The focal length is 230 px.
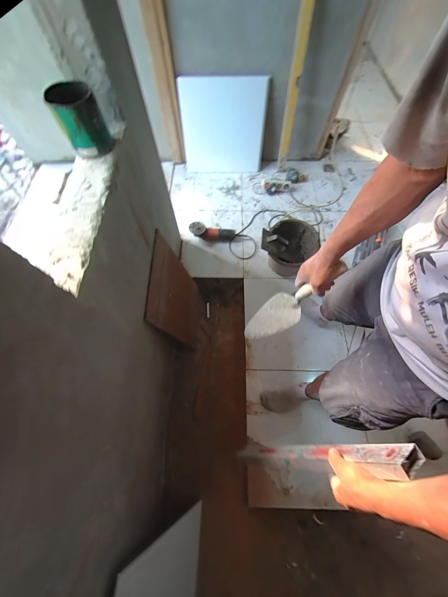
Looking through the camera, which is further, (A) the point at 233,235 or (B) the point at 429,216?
(A) the point at 233,235

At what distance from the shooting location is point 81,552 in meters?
0.411

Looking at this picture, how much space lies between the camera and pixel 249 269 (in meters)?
1.338

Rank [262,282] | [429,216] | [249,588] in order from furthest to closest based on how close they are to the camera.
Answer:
[262,282]
[249,588]
[429,216]

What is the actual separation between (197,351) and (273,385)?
1.307ft

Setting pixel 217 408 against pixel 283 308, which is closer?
pixel 283 308

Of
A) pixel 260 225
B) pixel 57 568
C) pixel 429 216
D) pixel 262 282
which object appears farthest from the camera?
pixel 260 225

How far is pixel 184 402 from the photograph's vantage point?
1.067m

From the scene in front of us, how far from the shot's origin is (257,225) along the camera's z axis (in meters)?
1.486

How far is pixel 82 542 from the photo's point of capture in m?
0.412

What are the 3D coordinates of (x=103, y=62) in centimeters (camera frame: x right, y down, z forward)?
(-27.2, -53.5, 52.2)

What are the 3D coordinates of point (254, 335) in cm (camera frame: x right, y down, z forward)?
(9.0, 10.9, 67.2)

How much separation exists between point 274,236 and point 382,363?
2.516 ft

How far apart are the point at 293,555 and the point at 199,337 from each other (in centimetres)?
90.4

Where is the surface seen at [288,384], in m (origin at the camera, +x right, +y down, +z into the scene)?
(0.299, 0.397, 1.066)

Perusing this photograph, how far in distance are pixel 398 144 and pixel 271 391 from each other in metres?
0.974

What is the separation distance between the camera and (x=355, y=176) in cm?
165.9

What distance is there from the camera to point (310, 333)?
1.173 metres

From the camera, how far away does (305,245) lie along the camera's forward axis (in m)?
1.258

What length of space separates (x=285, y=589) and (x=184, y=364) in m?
0.869

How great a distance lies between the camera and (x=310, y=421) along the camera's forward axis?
1.013 m

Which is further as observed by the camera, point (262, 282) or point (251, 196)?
point (251, 196)

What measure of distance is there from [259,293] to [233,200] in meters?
0.724
